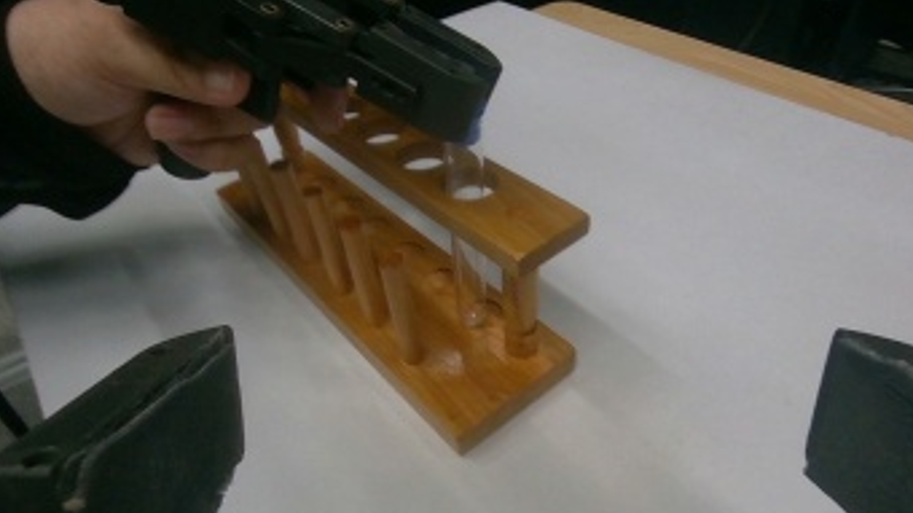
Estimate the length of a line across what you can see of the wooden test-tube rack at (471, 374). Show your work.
Actual size: about 14.7 cm
Opposite edges: (330, 132), (559, 374)
Size in pixels = sqrt((559 - 330)^2 + (374 - 132)^2) = 333 px
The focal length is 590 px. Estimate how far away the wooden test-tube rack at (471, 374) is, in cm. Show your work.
Depth = focal length * actual size / size in pixels = 590 * 14.7 / 333 = 26.0 cm
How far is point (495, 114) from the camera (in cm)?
43.8
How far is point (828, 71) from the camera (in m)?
1.434
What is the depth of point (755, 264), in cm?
30.6
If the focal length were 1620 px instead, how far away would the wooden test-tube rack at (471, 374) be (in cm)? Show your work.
Depth = focal length * actual size / size in pixels = 1620 * 14.7 / 333 = 71.5 cm
